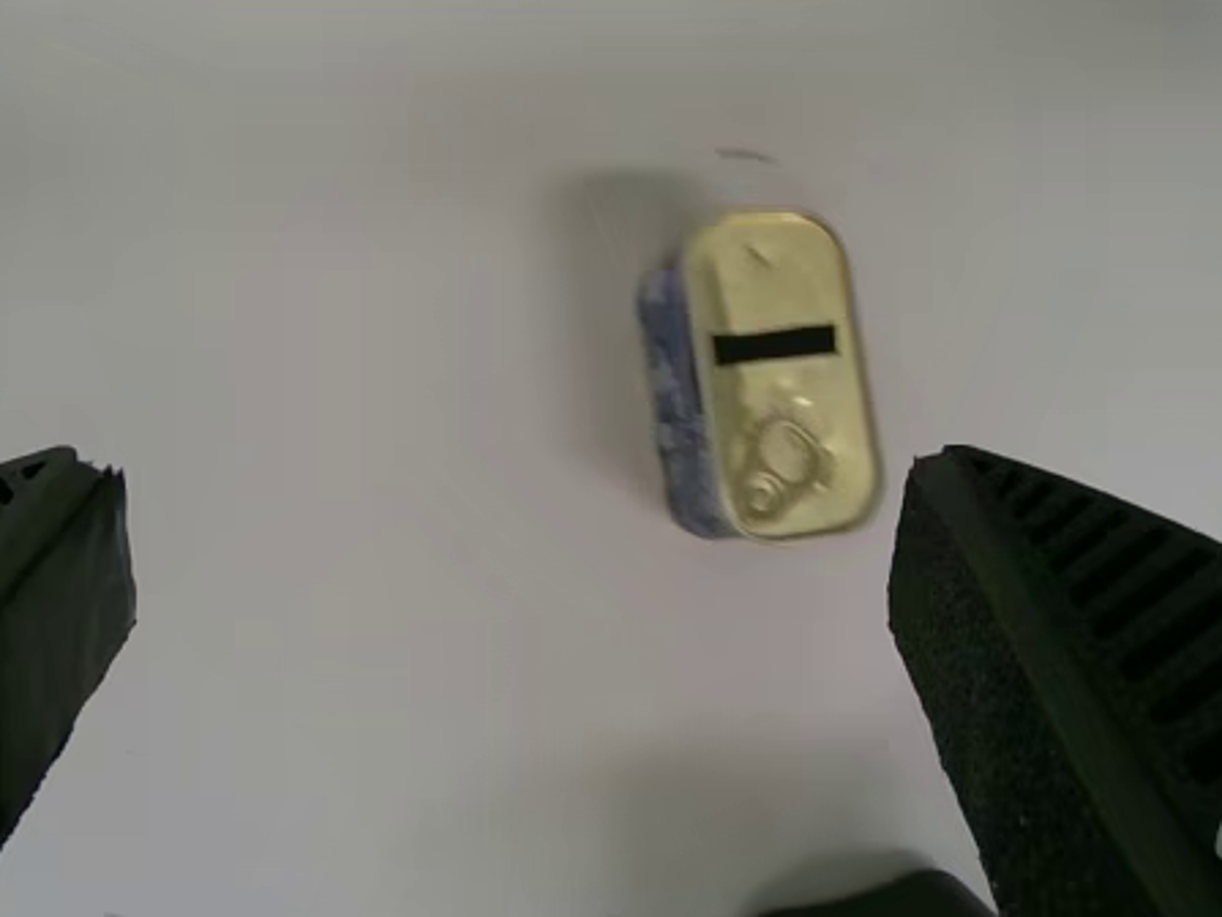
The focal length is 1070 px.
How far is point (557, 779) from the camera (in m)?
0.327
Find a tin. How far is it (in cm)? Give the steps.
Pixel: (751, 307)
Edges: (732, 215), (780, 539)
Size in pixels = sqrt((780 - 732)**2 + (539 - 215)**2) = 328 px
Actual size ~ 9.5 cm
Distance = focal length * actual size / size in pixels = 1070 * 9.5 / 328 = 31.0 cm
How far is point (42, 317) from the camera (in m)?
0.301
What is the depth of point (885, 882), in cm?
35.5
